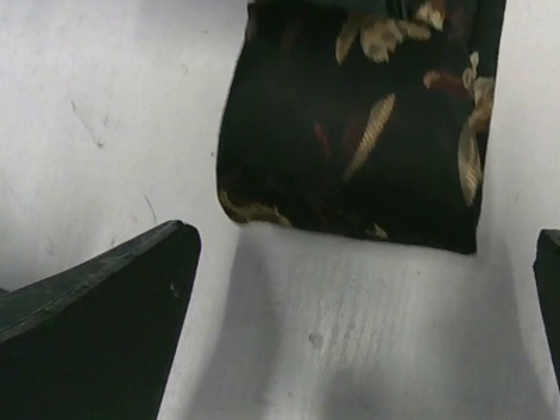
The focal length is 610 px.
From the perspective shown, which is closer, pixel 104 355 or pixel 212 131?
pixel 104 355

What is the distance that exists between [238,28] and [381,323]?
109 millimetres

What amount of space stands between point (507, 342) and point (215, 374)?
0.277 feet

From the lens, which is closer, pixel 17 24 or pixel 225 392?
pixel 225 392

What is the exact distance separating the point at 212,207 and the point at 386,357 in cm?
7.0

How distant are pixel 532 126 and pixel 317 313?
8.7 cm

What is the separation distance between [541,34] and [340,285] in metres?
0.103

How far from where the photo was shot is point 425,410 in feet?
0.547

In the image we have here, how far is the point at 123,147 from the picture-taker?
20.7 cm

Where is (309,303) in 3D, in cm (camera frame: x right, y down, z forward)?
(0.9, 2.7, 18.1)

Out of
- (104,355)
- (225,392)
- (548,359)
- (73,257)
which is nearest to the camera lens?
(104,355)

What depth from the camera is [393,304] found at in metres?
0.175

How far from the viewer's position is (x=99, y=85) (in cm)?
21.5

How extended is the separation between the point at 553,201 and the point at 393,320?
0.195 ft

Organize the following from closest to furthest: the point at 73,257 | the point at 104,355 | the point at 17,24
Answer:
1. the point at 104,355
2. the point at 73,257
3. the point at 17,24

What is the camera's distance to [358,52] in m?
0.159

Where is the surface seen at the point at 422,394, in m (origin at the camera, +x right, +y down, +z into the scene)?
(0.040, 0.051, 0.168)

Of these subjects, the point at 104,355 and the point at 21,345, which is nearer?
the point at 21,345

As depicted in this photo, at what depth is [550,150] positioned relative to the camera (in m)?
0.173

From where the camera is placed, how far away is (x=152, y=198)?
0.658 feet

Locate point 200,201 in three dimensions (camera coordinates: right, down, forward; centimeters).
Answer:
(-2.4, -0.3, 19.7)

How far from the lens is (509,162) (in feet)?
0.576

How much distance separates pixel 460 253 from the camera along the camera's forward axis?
0.171m
